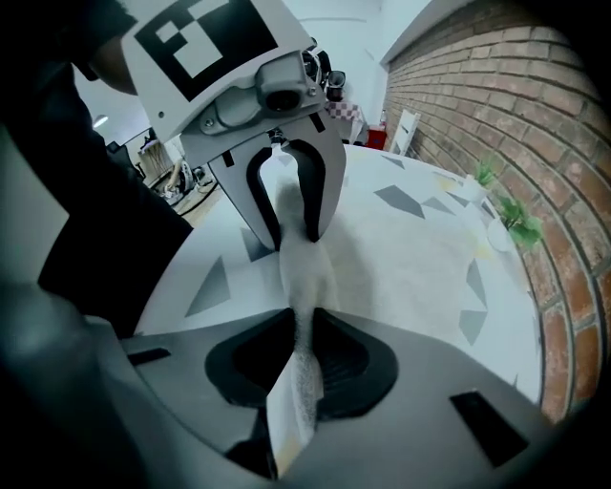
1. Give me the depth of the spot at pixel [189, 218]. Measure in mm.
roughly 1284 millimeters
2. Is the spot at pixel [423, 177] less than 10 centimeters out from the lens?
no
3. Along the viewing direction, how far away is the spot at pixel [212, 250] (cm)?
roughly 16.1 centimeters
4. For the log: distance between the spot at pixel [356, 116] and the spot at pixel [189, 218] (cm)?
roughly 235.4 centimeters
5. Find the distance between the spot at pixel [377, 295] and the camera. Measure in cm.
roughly 12.6 centimeters
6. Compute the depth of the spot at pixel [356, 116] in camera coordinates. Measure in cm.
roughly 148.1 centimeters
